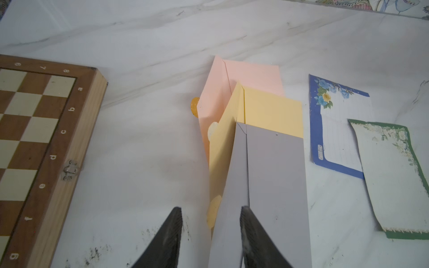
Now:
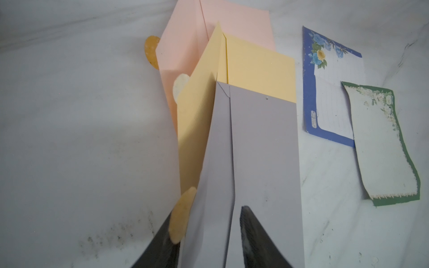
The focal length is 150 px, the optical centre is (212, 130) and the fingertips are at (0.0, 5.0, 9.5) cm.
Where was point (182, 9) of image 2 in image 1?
[213, 74]
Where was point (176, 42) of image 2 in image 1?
[209, 98]
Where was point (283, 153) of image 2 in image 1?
[291, 180]
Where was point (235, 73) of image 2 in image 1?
[251, 116]
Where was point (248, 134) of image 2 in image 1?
[260, 163]
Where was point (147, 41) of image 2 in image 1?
[192, 101]
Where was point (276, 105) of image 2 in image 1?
[285, 140]
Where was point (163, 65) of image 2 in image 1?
[201, 114]
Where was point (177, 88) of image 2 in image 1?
[210, 131]
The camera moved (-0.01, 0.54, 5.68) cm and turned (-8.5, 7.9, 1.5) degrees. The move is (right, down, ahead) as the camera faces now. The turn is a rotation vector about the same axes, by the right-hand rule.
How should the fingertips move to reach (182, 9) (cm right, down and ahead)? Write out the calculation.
In image 1: (213, 74)
Lens distortion: small
Without the rotation = (213, 74) rotated by (8.5, -7.9, -1.5) degrees = (190, 46)
Disparity in y = 46 - 9 = 37 px
Pixels from centre = 46 - 130 = -84 px
Depth = (focal length · move down - pixels from centre · move ahead) / disparity = (150 · 0.54 - (-84) · 5.68) / 37 = (81 - (-477.12)) / 37 = 558.12 / 37 = 15.1 cm
Right of the camera ≈ -3.0 cm
Down from the camera ≈ -11.4 cm
Offset = (right, down, depth) - fingertips = (-3.0, -11.4, 15.1) - (0.0, 5.0, 9.5) = (-3.0, -16.4, 5.6) cm
Between the fingers? no
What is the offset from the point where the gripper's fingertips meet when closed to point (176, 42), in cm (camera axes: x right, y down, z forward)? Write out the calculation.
In image 1: (209, 98)
Lens distortion: small, but non-square pixels can throw off triangulation
Depth ≈ 13.9 cm
Right of the camera ≈ -3.3 cm
Down from the camera ≈ -7.6 cm
Offset = (right, down, depth) - fingertips = (-3.3, -7.6, 13.9) - (0.0, 5.0, 9.5) = (-3.3, -12.6, 4.4) cm
Between the fingers? no
